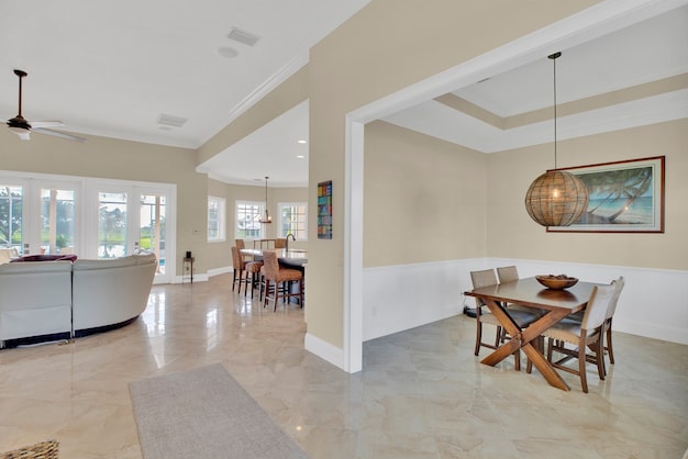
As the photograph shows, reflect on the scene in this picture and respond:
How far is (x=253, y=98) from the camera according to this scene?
15.5 ft

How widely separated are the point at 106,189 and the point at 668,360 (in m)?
9.02

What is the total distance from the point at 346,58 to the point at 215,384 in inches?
122

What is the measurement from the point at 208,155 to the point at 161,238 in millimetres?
2208

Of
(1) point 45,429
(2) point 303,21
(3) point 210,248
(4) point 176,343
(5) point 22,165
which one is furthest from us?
(3) point 210,248

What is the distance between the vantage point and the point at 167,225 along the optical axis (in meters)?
7.39

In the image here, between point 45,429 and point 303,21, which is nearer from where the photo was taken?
point 45,429

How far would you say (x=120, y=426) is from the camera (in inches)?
84.4

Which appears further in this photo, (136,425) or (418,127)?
(418,127)

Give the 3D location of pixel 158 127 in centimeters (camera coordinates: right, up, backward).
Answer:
(-361, 198, -633)

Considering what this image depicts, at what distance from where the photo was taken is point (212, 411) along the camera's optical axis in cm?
233

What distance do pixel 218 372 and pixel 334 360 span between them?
3.49 feet

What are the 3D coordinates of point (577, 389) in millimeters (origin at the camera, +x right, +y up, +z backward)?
(1936, -1326, -2713)

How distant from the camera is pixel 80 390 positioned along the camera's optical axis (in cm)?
261

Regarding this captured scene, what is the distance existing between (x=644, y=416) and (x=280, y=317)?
392 cm

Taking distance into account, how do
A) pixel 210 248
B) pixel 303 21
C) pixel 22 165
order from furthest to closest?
1. pixel 210 248
2. pixel 22 165
3. pixel 303 21

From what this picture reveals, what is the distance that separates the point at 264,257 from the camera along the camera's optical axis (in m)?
5.22

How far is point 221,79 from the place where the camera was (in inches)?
166

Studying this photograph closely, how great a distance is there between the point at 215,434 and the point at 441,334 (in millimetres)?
2859

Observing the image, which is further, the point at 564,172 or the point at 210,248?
the point at 210,248

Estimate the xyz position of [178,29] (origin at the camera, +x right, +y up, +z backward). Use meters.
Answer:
(-1.60, 1.94, -3.14)

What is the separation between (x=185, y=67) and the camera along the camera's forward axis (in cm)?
388

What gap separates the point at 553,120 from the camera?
4485 mm
